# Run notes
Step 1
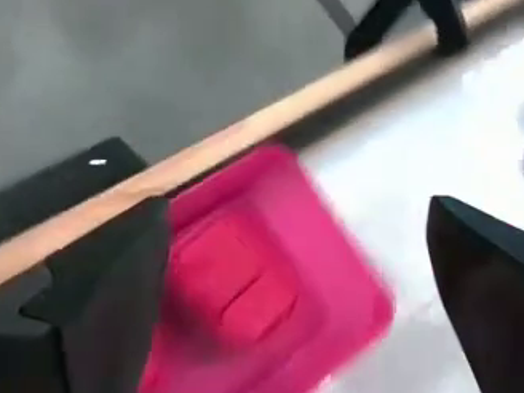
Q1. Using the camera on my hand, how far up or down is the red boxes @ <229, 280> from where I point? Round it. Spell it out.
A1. Down fifteen centimetres

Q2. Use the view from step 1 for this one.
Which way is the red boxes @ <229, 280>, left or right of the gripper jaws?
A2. Left

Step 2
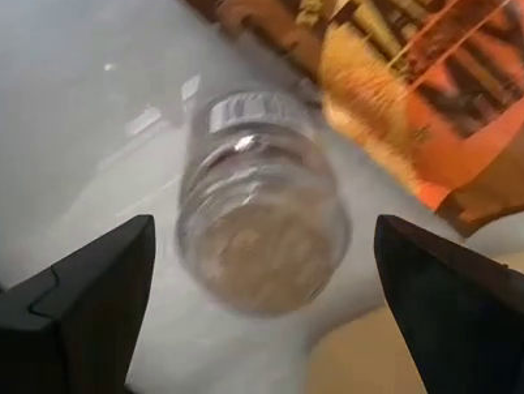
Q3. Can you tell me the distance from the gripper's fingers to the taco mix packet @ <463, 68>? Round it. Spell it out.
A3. Seven centimetres

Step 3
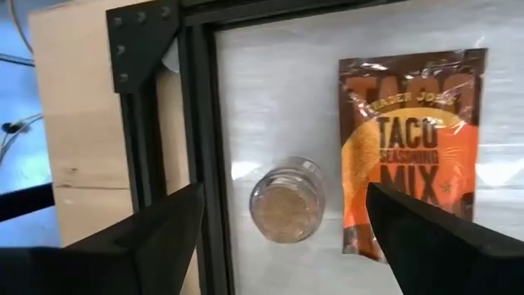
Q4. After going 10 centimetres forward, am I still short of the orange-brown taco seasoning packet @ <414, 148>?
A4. No

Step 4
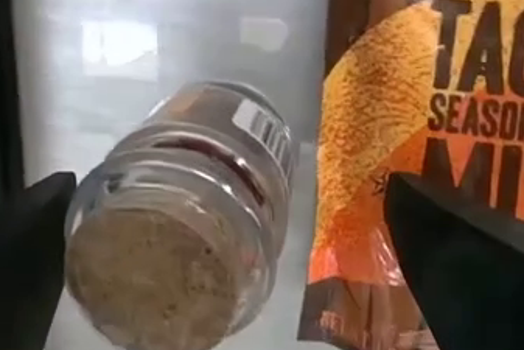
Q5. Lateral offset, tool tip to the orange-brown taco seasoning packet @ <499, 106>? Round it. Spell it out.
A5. Right six centimetres

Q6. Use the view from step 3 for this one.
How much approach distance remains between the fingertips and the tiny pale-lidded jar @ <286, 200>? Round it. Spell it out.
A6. Two centimetres

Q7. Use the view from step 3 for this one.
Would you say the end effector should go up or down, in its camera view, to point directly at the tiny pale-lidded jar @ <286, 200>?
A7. Down

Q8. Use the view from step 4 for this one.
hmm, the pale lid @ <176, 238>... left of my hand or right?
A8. Left

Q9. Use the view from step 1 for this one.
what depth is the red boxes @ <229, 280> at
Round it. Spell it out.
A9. Thirty-three centimetres

